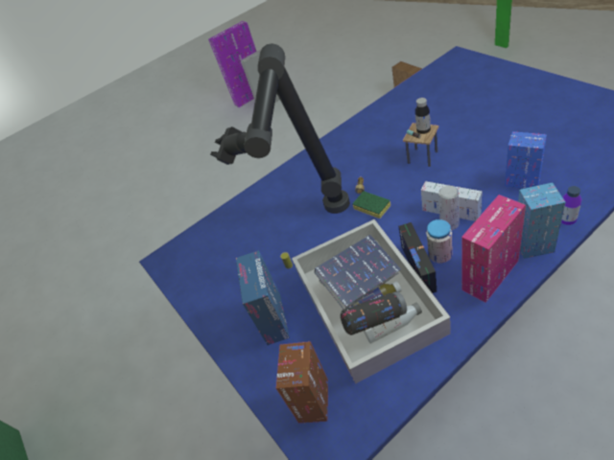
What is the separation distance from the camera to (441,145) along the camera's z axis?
1613 mm

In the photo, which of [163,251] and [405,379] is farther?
[163,251]

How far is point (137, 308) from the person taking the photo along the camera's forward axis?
2701mm

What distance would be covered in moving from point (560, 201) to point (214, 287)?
963 millimetres

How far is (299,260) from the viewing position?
1322 millimetres

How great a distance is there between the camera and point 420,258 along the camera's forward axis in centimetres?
119.6

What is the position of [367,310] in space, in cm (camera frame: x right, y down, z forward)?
(14.1, 18.5, 108.5)

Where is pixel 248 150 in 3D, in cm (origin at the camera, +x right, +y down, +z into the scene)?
(-14.1, -19.4, 116.7)

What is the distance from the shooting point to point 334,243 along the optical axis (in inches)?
52.49

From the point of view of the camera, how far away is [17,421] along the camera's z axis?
2382 mm

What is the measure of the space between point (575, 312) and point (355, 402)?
1.454m

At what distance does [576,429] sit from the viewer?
5.707 feet

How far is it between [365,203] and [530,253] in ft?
1.640

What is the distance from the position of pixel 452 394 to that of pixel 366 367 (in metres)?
1.053

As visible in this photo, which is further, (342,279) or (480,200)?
(480,200)

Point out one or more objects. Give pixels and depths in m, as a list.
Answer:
- jar (439, 241): 1.211 m
- box (262, 298): 1.102 m
- can (449, 205): 1.273 m

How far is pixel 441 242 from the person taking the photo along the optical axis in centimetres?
121.4

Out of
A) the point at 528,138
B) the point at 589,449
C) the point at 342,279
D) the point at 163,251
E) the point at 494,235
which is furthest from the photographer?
the point at 589,449
